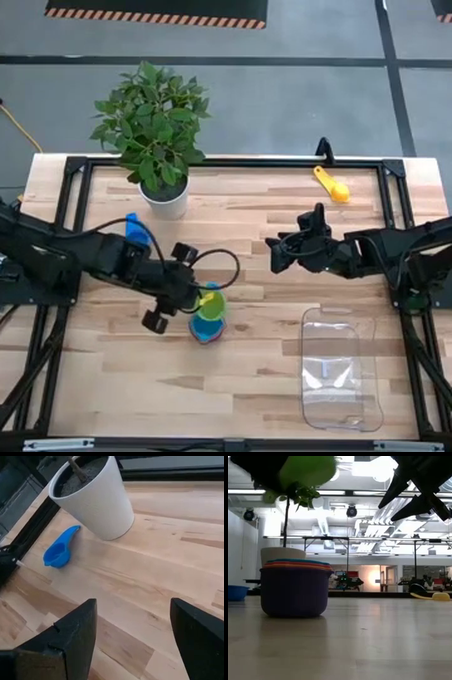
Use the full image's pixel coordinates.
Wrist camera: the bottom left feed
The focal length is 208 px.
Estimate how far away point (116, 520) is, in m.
0.396
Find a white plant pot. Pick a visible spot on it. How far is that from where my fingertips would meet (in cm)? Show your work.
Where the fingertips would meet: pixel (135, 606), depth ≈ 10.9 cm
White plant pot: pixel (94, 494), depth ≈ 33.0 cm
Ahead = object depth - fingertip depth = 33.0 - 10.9 = 22.1 cm
Right of the fingertips ≈ -4.5 cm
Down from the fingertips ≈ -14.1 cm
Total distance = √(ahead² + right² + down²) = √(22.1² + (-4.5)² + (-14.1)²) = 26.6 cm
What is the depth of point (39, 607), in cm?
44.0
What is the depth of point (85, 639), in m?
0.080
